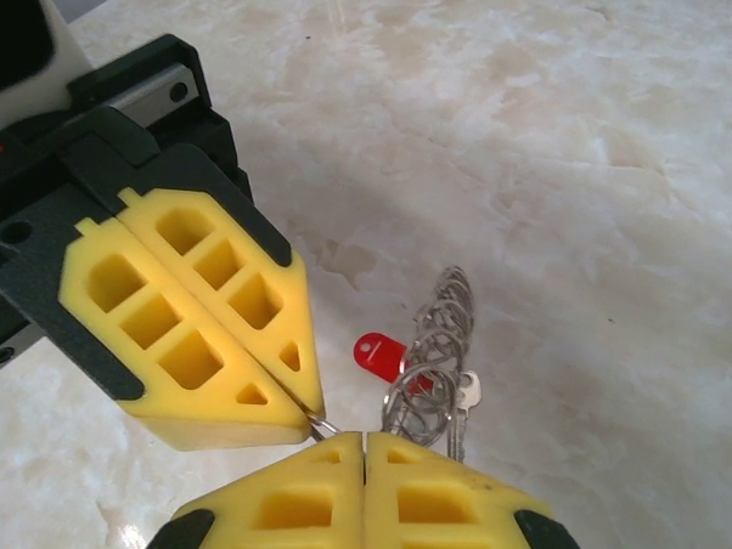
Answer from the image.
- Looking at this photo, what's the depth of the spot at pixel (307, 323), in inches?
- 4.4 inches
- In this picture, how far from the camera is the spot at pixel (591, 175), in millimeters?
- 309 millimeters
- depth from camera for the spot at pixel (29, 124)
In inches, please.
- 4.8 inches
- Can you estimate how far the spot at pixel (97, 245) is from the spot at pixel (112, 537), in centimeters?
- 20.7 centimeters
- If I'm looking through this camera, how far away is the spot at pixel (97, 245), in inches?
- 4.1 inches
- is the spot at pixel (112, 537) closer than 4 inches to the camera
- No
